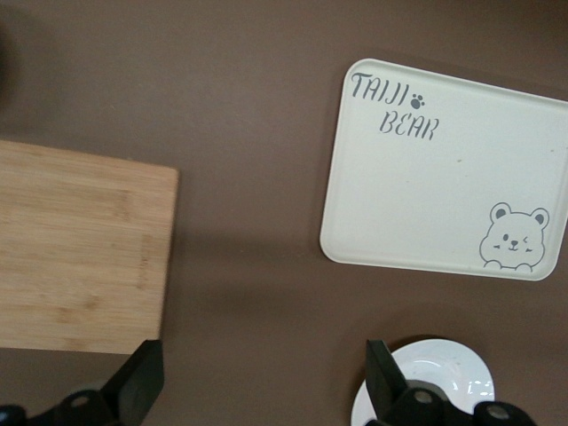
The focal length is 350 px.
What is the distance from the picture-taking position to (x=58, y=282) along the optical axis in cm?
40.2

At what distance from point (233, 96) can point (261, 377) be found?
377 millimetres

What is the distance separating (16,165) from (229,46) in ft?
0.910

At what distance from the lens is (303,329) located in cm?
47.8

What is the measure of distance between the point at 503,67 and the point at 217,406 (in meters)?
0.619

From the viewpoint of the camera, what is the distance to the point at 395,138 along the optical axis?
0.462m

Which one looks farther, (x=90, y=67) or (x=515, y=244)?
(x=515, y=244)

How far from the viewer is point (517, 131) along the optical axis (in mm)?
492

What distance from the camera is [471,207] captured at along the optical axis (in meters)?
0.496

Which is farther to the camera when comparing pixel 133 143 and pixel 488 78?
pixel 488 78

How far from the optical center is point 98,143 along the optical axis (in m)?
0.403

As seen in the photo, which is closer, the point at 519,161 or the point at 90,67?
the point at 90,67

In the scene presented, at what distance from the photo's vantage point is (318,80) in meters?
0.438

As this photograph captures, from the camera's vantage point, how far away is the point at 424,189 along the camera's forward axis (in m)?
0.479

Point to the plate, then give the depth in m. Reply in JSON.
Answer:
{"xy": [453, 374], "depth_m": 0.518}

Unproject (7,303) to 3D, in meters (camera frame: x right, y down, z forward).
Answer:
(-0.325, 0.101, 0.397)

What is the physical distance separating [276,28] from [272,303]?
351mm

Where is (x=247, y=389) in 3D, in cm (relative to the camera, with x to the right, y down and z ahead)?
(-5.5, 24.0, 47.5)
